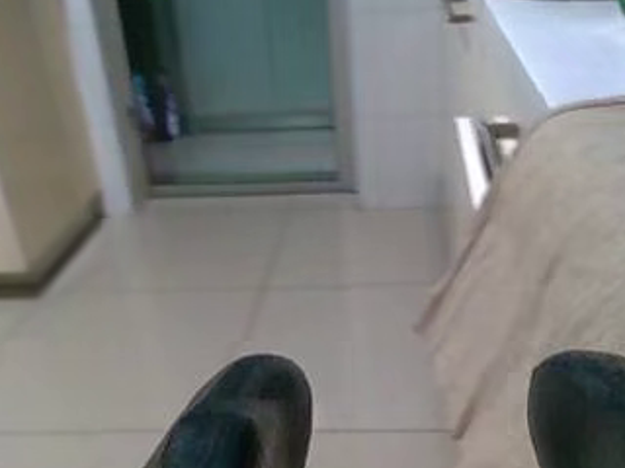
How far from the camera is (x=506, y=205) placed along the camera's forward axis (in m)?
0.406

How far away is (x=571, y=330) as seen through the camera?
26.4 centimetres

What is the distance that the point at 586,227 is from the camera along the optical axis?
0.969 feet

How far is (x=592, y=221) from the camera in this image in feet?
0.965

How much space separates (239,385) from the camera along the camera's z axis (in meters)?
0.088

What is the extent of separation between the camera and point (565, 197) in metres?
0.328

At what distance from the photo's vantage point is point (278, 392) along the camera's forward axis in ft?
0.296

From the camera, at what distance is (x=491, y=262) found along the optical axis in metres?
0.402

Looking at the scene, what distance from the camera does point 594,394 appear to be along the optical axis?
8.3 centimetres
